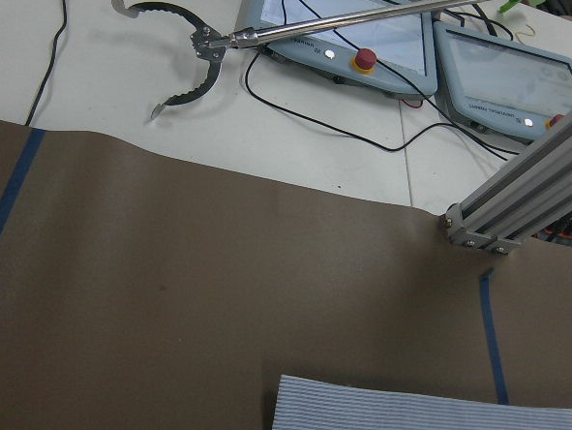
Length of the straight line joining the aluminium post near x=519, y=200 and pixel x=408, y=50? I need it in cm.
Around 41.9 centimeters
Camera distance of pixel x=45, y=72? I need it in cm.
Around 51.6 centimeters
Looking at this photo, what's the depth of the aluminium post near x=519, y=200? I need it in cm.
Around 36.5 centimeters
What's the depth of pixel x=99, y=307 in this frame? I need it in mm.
Around 303 millimeters
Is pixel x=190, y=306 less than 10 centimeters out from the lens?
No
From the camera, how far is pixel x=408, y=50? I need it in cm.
Around 70.5 centimeters
